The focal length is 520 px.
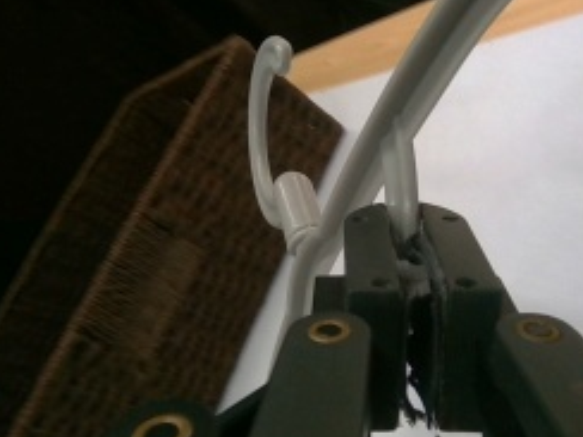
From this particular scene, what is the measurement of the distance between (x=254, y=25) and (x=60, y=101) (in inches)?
21.93

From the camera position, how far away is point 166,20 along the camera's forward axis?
4.618 feet

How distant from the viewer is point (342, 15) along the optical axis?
5.364 ft

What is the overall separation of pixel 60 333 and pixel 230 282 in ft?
0.926

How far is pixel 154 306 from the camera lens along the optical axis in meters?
0.360

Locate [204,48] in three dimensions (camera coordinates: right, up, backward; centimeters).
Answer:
(-23.3, 46.6, -146.9)

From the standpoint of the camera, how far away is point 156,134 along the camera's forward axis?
2.014ft

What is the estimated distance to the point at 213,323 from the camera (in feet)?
1.261

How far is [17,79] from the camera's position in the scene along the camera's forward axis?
128.0 cm

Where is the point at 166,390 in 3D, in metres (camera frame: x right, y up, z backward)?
(-0.083, -0.117, -0.365)

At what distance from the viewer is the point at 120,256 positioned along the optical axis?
350mm

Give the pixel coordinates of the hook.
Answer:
(259,130)

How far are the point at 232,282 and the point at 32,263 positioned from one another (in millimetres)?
282

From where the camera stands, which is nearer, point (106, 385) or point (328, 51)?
point (106, 385)

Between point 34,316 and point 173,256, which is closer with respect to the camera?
point 173,256

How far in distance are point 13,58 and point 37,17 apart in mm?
108

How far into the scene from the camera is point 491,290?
7.3cm

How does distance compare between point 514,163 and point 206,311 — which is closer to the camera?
point 514,163
